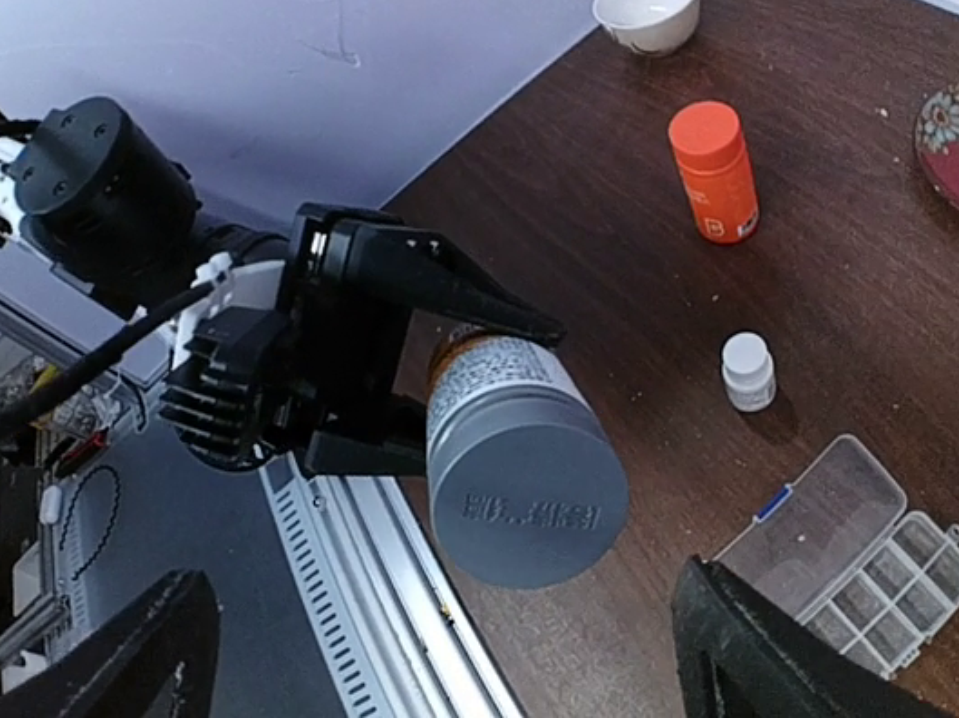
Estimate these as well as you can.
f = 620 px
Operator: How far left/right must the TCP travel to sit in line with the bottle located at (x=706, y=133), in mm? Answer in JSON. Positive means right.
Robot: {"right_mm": 182}
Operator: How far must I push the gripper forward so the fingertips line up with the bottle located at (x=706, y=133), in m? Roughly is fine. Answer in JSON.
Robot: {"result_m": 0.33}
